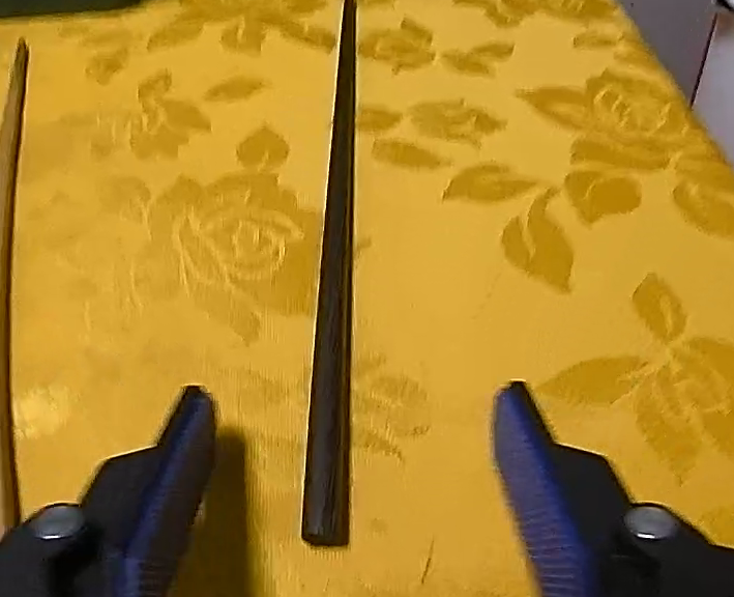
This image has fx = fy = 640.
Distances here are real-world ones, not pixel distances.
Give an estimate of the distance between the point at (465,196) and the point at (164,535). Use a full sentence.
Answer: The segment joining the point at (465,196) and the point at (164,535) has a length of 12.8 cm.
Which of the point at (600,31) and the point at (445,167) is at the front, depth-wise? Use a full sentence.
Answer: Checking the point at (600,31) against the point at (445,167), the one with less depth is the point at (445,167).
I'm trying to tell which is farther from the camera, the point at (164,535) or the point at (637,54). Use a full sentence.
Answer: From the camera's viewpoint, the farther of the point at (164,535) and the point at (637,54) is the point at (637,54).
